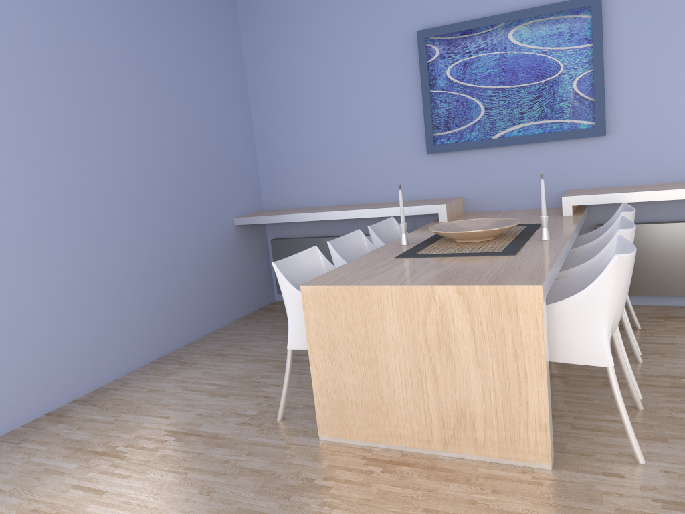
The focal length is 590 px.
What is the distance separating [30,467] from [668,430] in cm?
280

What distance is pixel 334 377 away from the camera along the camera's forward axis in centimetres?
258

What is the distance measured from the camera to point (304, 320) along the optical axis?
102 inches

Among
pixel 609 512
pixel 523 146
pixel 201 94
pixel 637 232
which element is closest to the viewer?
pixel 609 512

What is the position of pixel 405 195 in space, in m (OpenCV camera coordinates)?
(0.50, -0.50, 4.75)

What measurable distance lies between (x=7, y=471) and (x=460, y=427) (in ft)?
6.73

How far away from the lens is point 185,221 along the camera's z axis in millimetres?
4430

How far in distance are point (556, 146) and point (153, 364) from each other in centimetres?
318

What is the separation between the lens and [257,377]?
141 inches

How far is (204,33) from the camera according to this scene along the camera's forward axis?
15.3ft

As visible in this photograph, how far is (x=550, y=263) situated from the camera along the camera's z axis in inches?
97.0

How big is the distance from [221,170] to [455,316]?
120 inches

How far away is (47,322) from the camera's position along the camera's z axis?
3375 millimetres

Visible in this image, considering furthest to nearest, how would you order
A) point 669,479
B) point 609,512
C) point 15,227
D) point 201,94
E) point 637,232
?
point 201,94, point 637,232, point 15,227, point 669,479, point 609,512

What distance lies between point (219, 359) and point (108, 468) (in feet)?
4.52

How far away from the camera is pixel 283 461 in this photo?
8.29 ft

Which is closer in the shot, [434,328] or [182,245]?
[434,328]

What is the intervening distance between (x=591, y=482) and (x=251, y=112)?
4.09m

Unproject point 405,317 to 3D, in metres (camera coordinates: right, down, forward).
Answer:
(0.25, 0.24, 2.38)

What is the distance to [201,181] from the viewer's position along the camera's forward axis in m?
4.60

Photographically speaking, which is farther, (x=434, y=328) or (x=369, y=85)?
(x=369, y=85)

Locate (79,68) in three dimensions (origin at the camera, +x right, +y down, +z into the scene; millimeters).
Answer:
(-1602, -1146, 3611)

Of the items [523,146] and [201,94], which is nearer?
[523,146]
